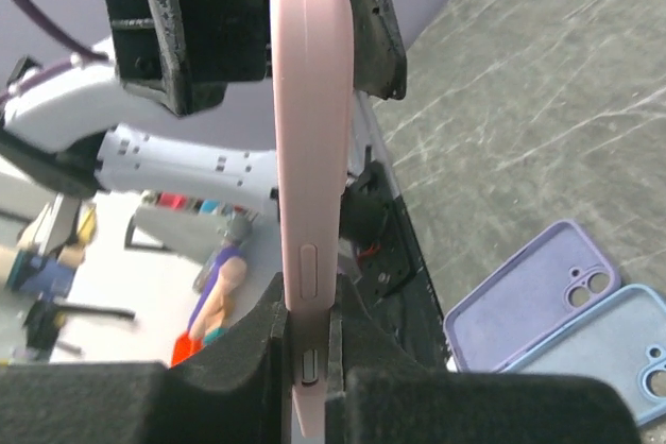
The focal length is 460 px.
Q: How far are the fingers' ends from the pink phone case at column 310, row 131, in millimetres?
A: 77 millimetres.
